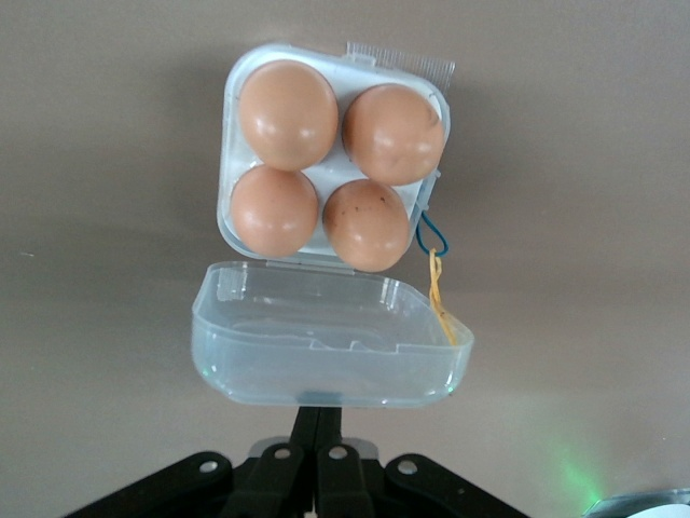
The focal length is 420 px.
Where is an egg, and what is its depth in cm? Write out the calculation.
Pixel: (288, 107)
Opposite edges: (288, 59), (288, 169)
Size in the image = 169 − 59 = 110 px
Actual size ≈ 4.5 cm
Distance = focal length × actual size / size in the image = 420 × 4.5 / 110 = 17.2 cm
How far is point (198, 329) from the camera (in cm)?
15.4
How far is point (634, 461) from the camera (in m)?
0.514
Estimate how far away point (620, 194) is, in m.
0.281
